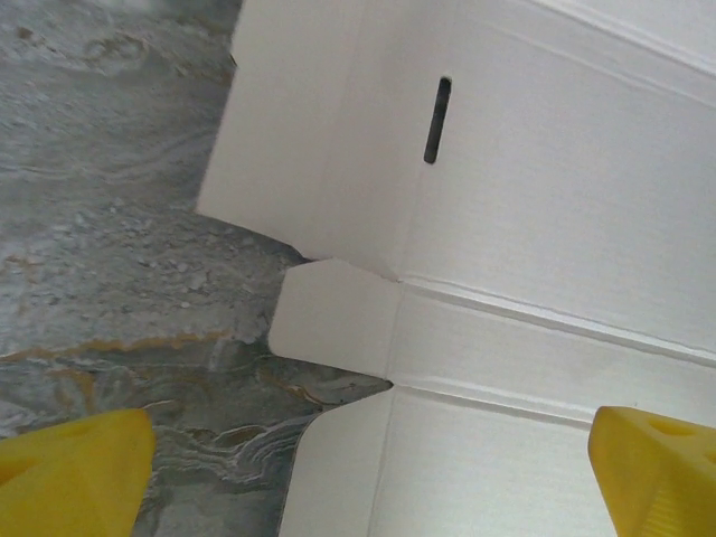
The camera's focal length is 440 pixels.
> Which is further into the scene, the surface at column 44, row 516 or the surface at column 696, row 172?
Comparing how far the surface at column 44, row 516 and the surface at column 696, row 172 are from the camera, the farther is the surface at column 696, row 172.
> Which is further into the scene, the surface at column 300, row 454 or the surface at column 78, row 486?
Comparing how far the surface at column 300, row 454 and the surface at column 78, row 486 are from the camera, the farther is the surface at column 300, row 454.
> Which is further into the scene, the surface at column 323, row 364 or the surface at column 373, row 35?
Comparing how far the surface at column 323, row 364 and the surface at column 373, row 35 are from the camera, the farther is the surface at column 373, row 35.
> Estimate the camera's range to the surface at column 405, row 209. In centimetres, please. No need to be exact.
Along the camera's viewing axis, the surface at column 405, row 209 is 18 cm out.
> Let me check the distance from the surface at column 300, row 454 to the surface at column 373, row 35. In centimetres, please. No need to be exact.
The real-world distance between the surface at column 300, row 454 and the surface at column 373, row 35 is approximately 18 cm.
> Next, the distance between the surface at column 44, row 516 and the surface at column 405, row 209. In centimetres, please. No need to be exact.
A straight line from the surface at column 44, row 516 to the surface at column 405, row 209 would be 15 cm long.
